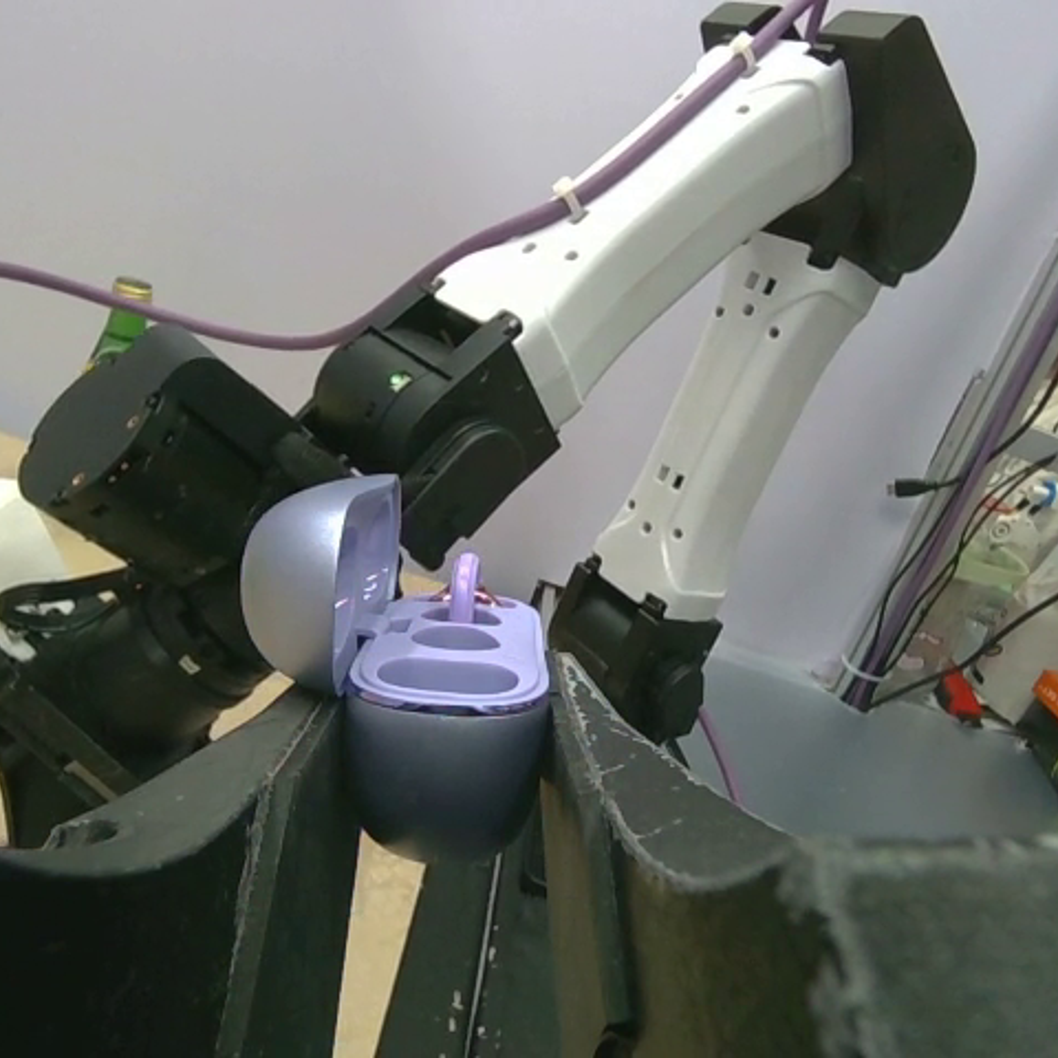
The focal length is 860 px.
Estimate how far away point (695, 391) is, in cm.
43.6
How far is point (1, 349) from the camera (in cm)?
79.1
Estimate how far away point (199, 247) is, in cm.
73.9
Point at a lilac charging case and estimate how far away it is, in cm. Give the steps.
Location: (439, 677)
Opposite edges: (313, 488), (517, 831)
Span in the image = √((517 − 313)² + (831 − 488)²) = 399 px
Real span ≈ 5.3 cm
Distance = focal length × real span ÷ span in the image = 860 × 5.3 ÷ 399 = 11.4 cm
